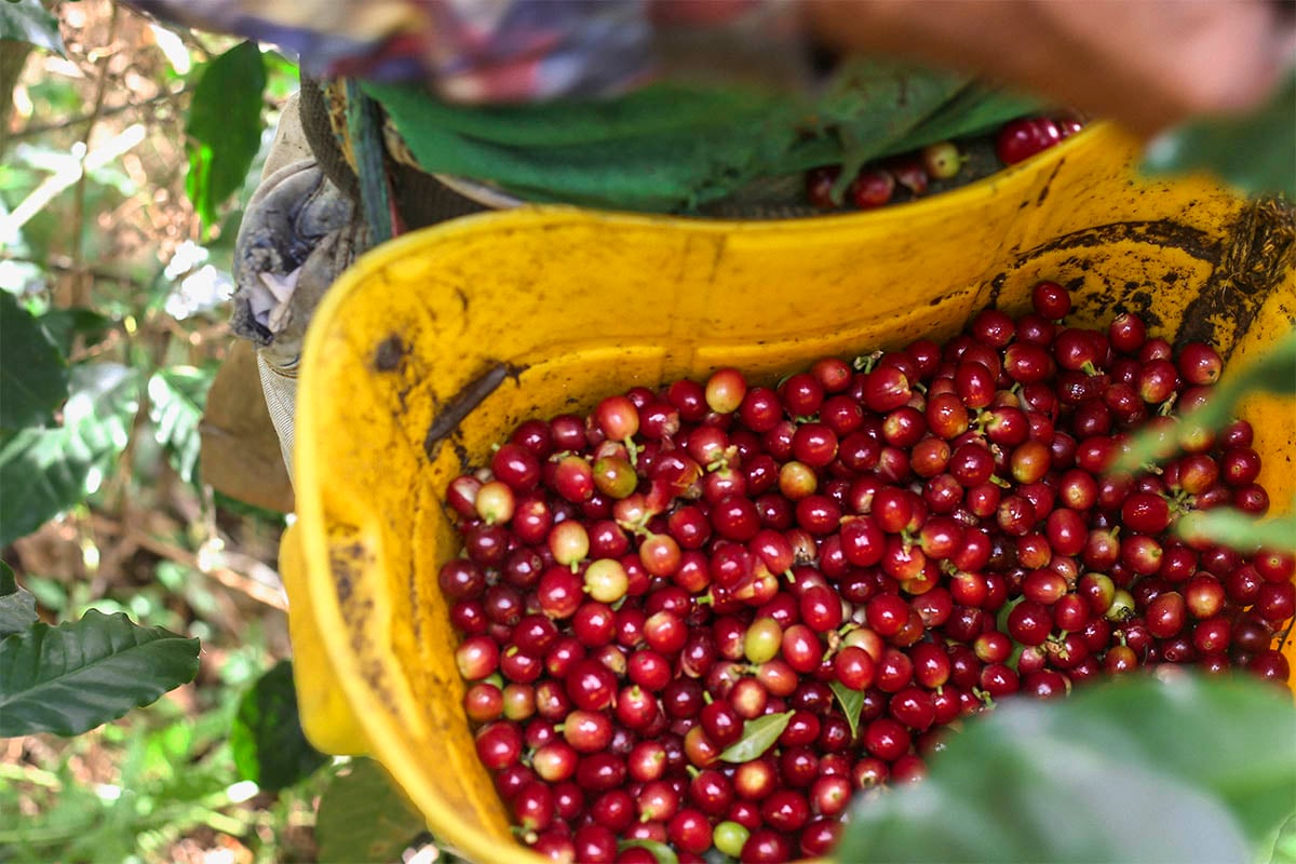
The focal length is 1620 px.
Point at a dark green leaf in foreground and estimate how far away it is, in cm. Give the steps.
Pixel: (225, 127)
Edges: (203, 223), (244, 41)
Size in the image = sqrt((244 - 203)^2 + (223 - 41)^2) = 187 px
Physical size ≈ 11.0 cm
Depth = focal length * physical size / size in the image = 1620 * 11.0 / 187 = 95.3 cm
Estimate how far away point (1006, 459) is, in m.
0.853
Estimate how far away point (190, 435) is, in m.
1.040
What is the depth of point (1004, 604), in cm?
84.4
